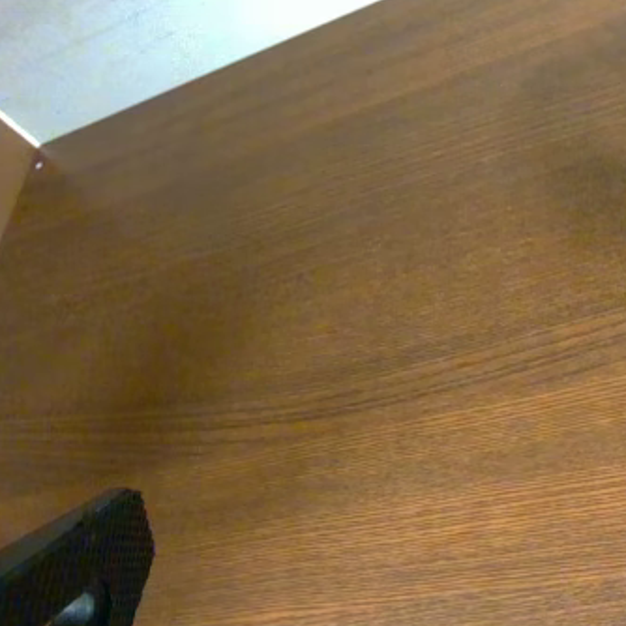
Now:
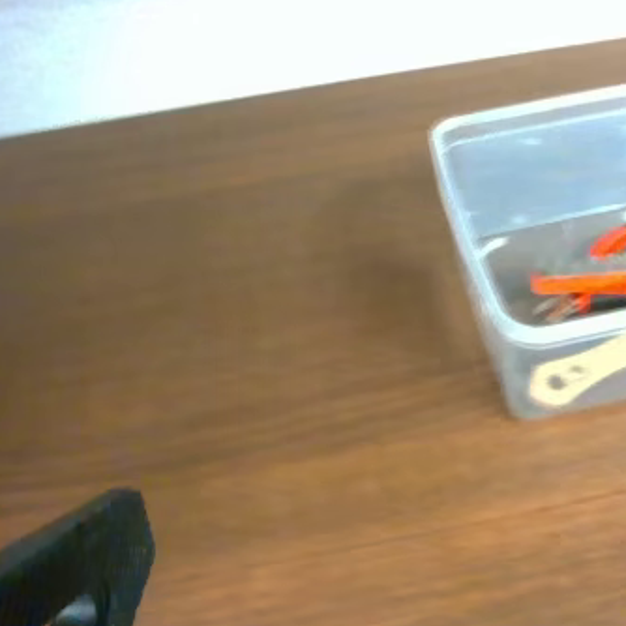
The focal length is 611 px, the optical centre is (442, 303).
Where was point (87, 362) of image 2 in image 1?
[303, 297]
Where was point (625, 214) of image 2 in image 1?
out of view
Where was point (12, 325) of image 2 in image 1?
[234, 264]
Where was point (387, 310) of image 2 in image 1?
[599, 216]
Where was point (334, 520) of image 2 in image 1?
[566, 457]
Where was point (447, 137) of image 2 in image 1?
out of view
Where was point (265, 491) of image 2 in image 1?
[489, 426]
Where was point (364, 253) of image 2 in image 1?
[566, 151]
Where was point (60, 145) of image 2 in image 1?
[245, 75]
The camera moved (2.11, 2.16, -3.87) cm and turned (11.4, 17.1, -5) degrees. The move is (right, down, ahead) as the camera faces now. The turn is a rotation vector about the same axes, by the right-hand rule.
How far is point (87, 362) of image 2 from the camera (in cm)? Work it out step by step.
In image 1: (303, 297)
Lens distortion: small
Without the rotation = (303, 297) rotated by (-11.4, -17.1, 5) degrees = (81, 405)
Disparity in y = 405 − 362 = 43 px
Pixels from centre = 405 − 303 = 102 px
Depth = (focal length × move down − pixels from centre × move ahead) ÷ disparity = (611 × 2.16 − 102 × (-3.87)) ÷ 43 = (1319.76 − (-394.74)) ÷ 43 = 1714.5 ÷ 43 = 39.9 cm
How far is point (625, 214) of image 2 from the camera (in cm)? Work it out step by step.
In image 1: out of view, so can't triangulate
Depth by eye ≈ 46.4 cm
